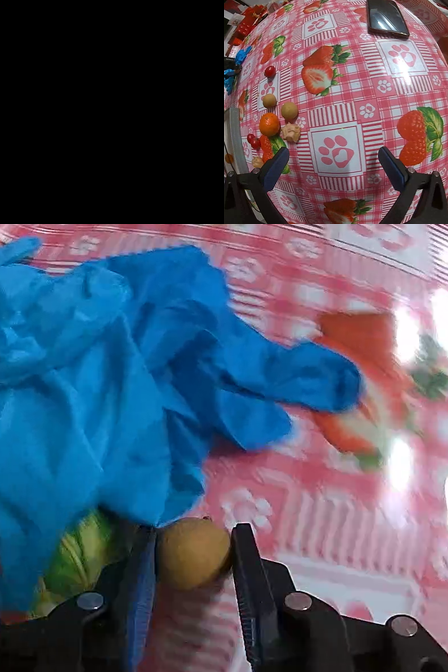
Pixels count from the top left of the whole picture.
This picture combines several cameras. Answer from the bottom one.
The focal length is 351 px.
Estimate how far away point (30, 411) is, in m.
0.121
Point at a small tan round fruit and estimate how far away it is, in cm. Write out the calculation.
Pixel: (195, 552)
Endpoints: (193, 517), (195, 588)
Apparent span = √((195 - 193)² + (588 - 517)²) = 71 px
Physical span ≈ 2.3 cm
Distance from the camera = focal length × physical span / apparent span = 351 × 2.3 / 71 = 11.4 cm
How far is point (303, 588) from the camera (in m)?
0.127
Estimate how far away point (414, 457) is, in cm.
14.0
